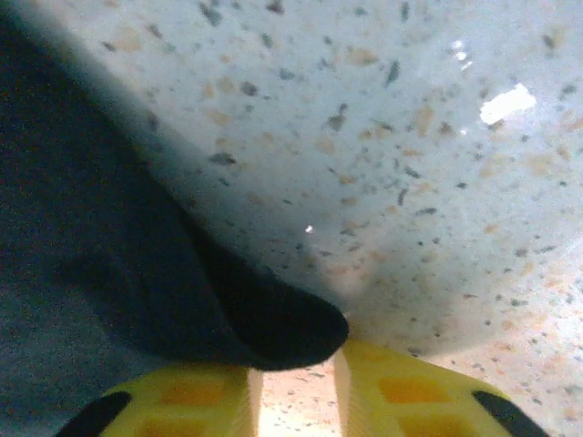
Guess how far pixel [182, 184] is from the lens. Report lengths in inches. Around 2.6 in
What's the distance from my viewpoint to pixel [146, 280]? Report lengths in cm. Around 7.2 cm
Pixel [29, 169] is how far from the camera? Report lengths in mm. Around 63 mm
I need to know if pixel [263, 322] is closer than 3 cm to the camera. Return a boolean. False
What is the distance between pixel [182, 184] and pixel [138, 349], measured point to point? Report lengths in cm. Around 4.5 cm
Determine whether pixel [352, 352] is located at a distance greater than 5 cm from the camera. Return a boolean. True
